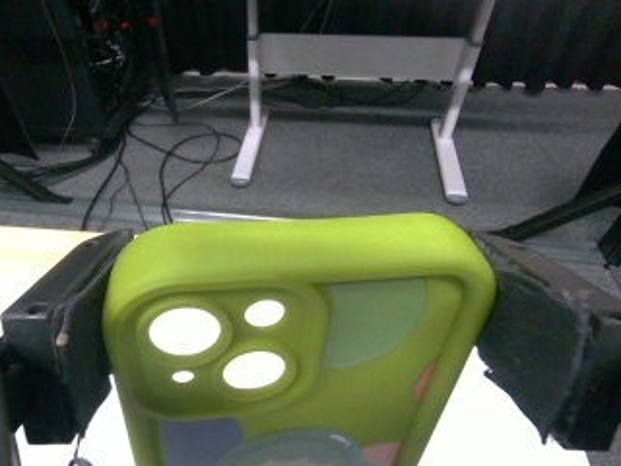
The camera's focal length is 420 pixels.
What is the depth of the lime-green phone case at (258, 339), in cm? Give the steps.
Real span ≈ 7.0 cm
Edge pixels: (105, 339), (474, 339)
Apparent span = 474 − 105 = 369 px
Depth = focal length × real span ÷ apparent span = 420 × 7.0 ÷ 369 = 8.0 cm
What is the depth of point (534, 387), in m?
0.073
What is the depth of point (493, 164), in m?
1.588
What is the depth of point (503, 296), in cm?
7.8
